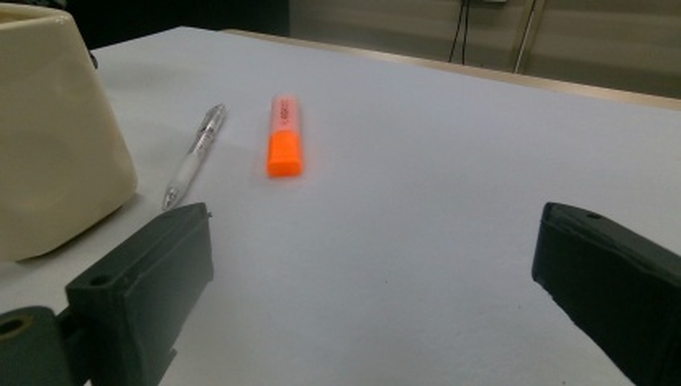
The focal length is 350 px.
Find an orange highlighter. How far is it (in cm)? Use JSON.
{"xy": [285, 153], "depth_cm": 24.3}
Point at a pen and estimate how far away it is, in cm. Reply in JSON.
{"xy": [216, 114], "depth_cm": 30.3}
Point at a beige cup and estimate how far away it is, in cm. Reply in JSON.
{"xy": [66, 171], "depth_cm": 17.1}
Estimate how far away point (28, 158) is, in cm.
15.6
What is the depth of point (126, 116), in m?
0.324
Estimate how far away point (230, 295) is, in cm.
16.6
